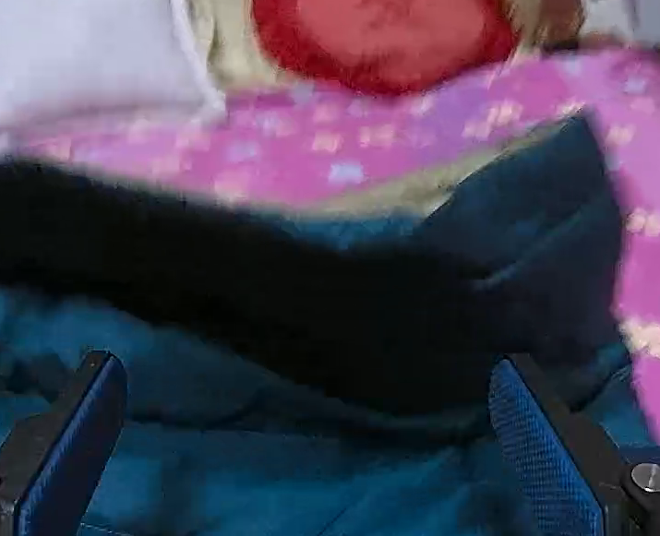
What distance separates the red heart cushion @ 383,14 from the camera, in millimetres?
882
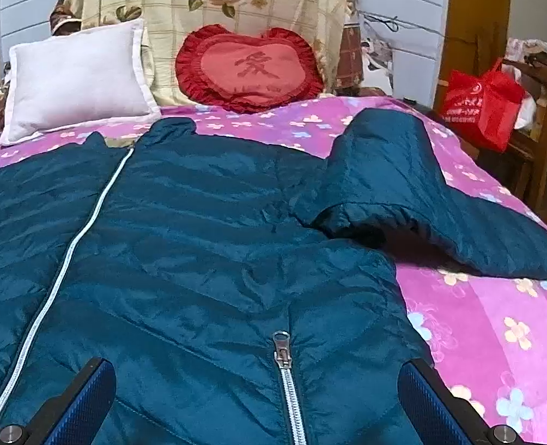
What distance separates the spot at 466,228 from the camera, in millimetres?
338
